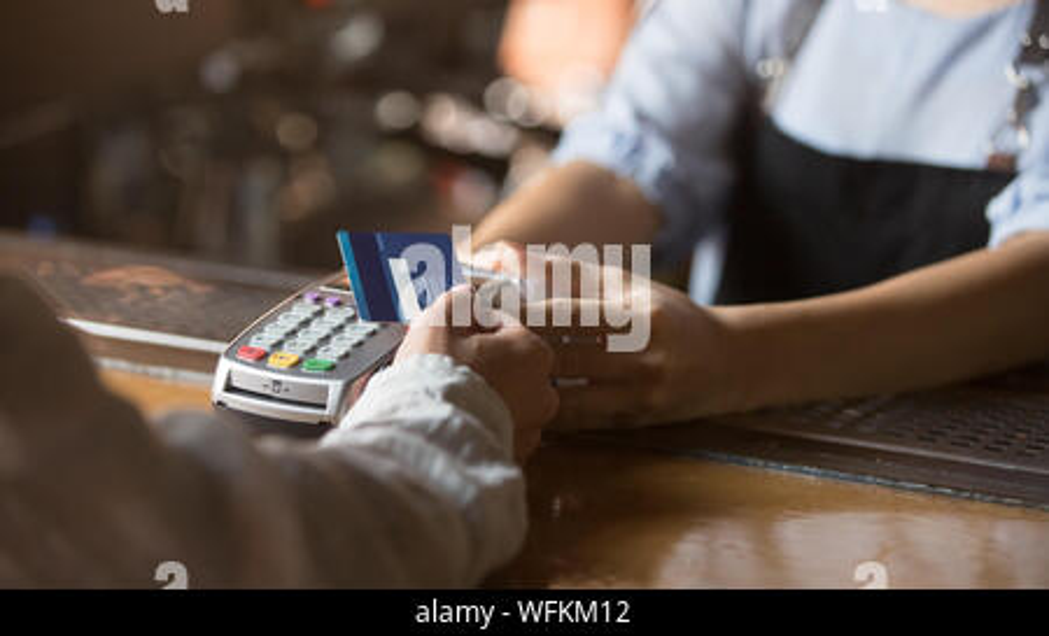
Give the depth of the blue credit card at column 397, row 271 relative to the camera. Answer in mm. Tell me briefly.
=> Around 1033 mm.
